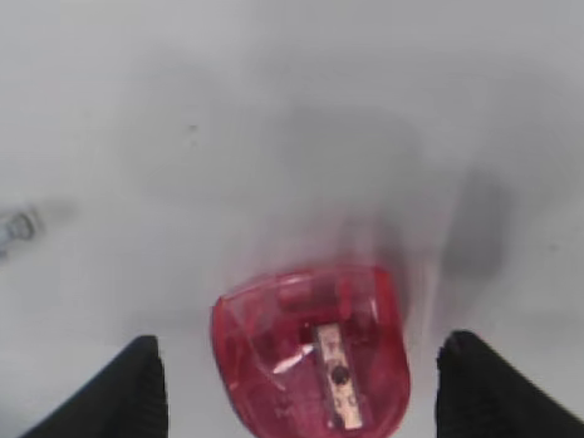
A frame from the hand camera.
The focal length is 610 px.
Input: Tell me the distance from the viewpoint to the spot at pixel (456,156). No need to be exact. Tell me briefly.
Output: In camera coordinates, the spot at pixel (456,156) has a depth of 11 centimetres.
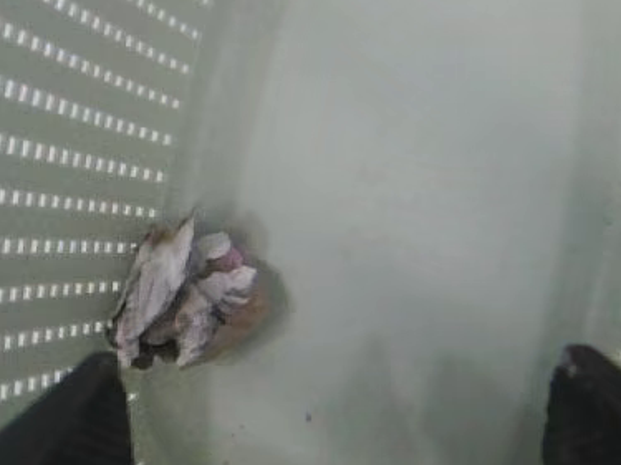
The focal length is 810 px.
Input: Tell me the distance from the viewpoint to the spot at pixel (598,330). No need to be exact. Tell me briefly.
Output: In camera coordinates, the spot at pixel (598,330) has a depth of 22 centimetres.
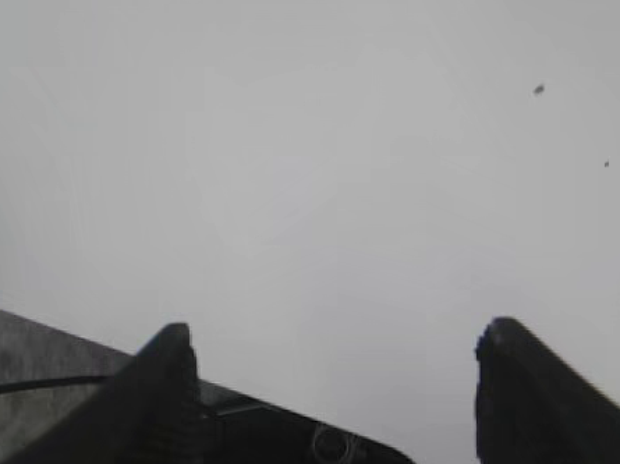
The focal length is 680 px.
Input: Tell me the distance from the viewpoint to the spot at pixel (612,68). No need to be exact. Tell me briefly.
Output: In camera coordinates, the spot at pixel (612,68) has a depth of 41 centimetres.
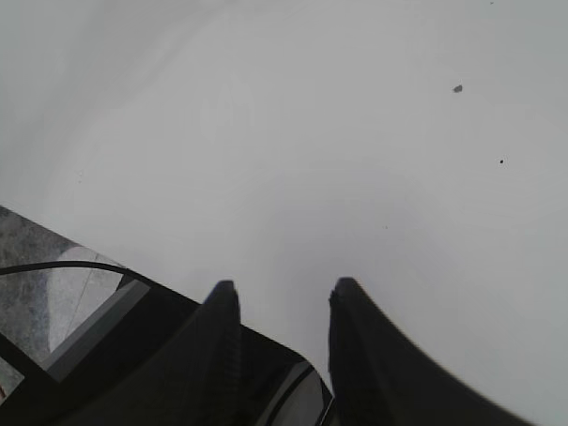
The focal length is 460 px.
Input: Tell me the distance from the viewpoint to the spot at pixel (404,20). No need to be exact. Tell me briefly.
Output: In camera coordinates, the spot at pixel (404,20) has a depth of 36 centimetres.
